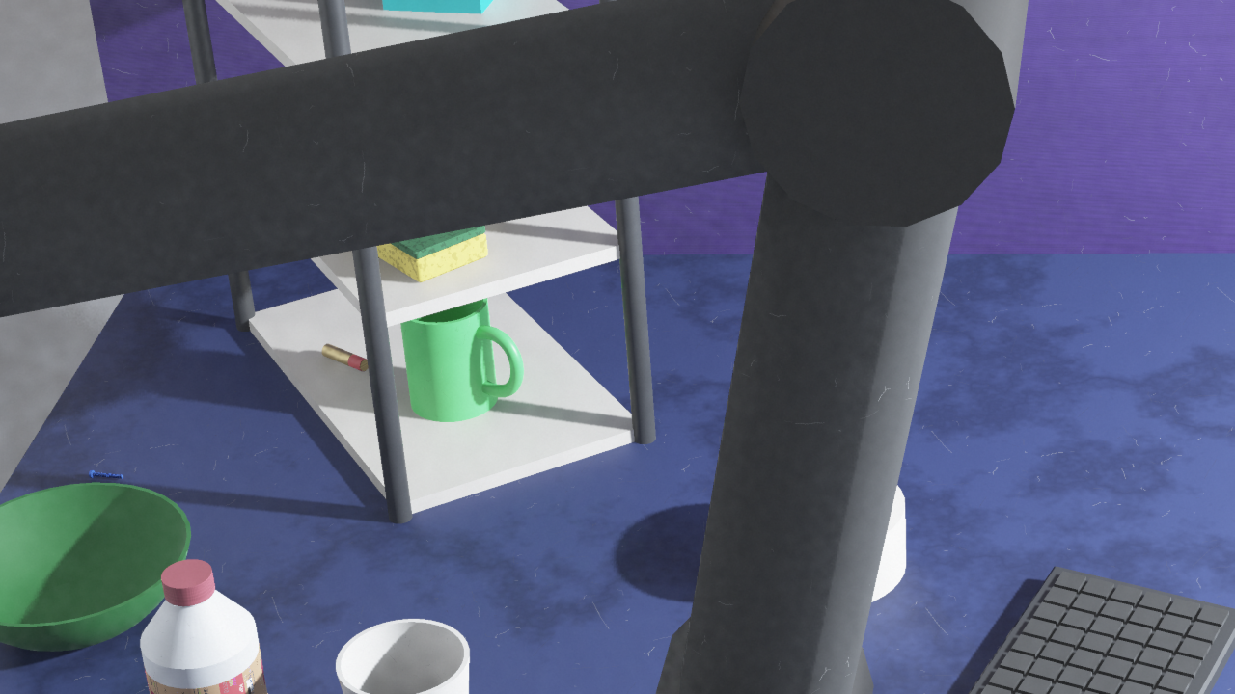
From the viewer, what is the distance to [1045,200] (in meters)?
2.03

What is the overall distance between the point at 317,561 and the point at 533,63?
2.630 feet

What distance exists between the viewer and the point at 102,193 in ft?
3.32

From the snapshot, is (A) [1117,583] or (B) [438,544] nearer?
(A) [1117,583]

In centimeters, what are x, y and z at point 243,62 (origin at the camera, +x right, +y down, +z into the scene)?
(-31.0, -23.7, 206.2)

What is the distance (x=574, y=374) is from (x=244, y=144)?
0.92 meters

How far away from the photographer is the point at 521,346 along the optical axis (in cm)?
195.4

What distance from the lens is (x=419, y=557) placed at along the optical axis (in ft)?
5.66

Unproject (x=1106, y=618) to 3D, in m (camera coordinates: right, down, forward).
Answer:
(0.311, 0.173, 1.581)

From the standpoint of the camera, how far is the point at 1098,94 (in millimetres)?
1980

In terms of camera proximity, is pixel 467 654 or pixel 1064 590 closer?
pixel 467 654

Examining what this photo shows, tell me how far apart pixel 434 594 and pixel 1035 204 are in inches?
25.53

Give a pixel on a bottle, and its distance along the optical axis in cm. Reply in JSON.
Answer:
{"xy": [200, 638], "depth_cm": 146.3}

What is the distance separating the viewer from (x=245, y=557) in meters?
1.74

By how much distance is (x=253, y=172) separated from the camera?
1005 millimetres

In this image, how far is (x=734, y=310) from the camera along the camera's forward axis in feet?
6.57

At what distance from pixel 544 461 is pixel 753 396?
0.75 m

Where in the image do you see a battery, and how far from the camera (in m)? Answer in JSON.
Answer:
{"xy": [344, 357], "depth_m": 1.941}
